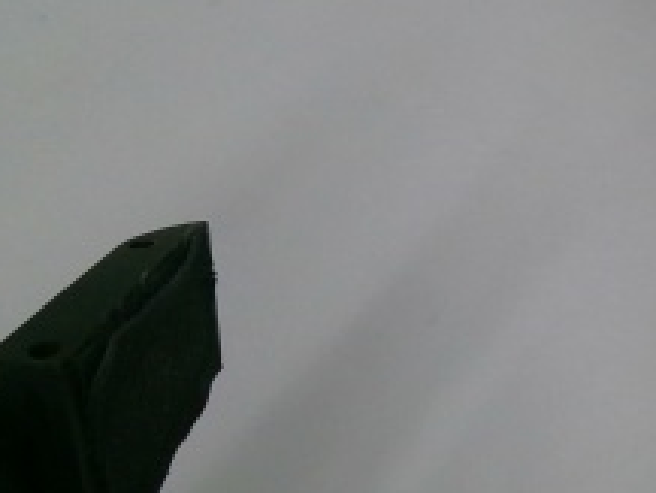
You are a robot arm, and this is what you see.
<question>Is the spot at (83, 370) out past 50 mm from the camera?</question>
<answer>Yes.</answer>
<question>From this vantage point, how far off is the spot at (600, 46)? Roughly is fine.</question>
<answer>289 mm.</answer>
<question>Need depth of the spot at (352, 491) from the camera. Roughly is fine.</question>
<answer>206 mm.</answer>
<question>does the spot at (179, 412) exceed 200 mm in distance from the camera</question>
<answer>No.</answer>
